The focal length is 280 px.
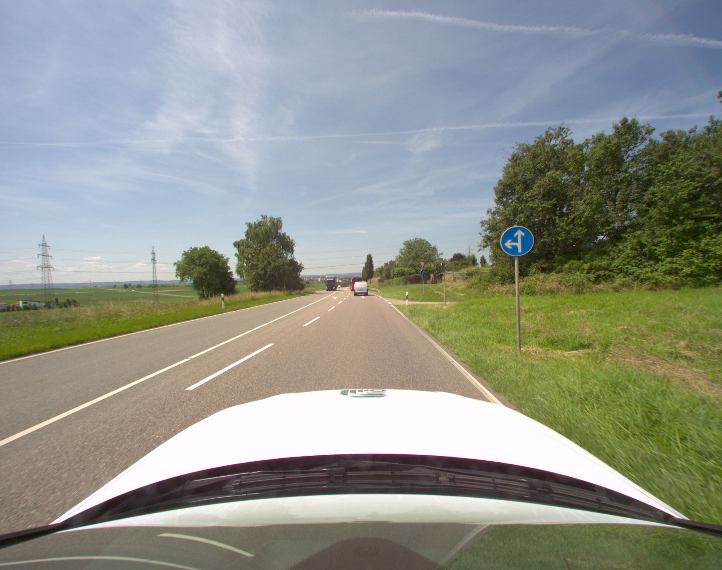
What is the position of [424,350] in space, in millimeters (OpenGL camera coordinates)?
(1424, -1455, -6395)

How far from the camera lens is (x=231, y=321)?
12.5 meters

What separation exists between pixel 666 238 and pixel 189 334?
2502cm

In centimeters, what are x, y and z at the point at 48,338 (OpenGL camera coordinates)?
(-903, -152, -812)

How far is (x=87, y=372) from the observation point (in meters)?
5.21

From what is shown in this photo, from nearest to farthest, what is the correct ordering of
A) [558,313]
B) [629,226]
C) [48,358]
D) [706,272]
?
1. [48,358]
2. [558,313]
3. [706,272]
4. [629,226]

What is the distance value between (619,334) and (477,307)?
6964mm

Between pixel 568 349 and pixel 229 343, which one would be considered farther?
pixel 229 343

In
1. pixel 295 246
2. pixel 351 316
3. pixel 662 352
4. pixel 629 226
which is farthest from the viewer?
pixel 295 246

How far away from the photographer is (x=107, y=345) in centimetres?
788

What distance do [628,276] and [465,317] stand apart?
13.7 metres

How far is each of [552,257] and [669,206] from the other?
7.10 meters

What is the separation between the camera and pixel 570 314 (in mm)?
8739

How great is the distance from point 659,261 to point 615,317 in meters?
14.9

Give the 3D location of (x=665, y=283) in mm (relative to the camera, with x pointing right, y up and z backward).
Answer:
(16890, 93, -15831)

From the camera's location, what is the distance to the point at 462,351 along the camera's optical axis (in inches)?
229

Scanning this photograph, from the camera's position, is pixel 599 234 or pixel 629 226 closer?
pixel 629 226

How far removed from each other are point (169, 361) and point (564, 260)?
949 inches

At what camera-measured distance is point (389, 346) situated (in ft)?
22.7

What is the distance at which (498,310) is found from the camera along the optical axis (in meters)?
11.6

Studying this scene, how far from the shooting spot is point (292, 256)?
54480 mm

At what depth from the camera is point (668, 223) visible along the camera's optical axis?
670 inches

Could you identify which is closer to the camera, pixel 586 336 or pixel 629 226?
pixel 586 336
